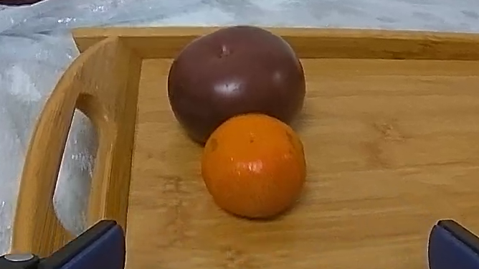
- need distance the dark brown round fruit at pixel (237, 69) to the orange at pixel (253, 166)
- 0.054 meters
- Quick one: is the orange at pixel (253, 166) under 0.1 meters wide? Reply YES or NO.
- YES
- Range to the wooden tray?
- 0.288 meters
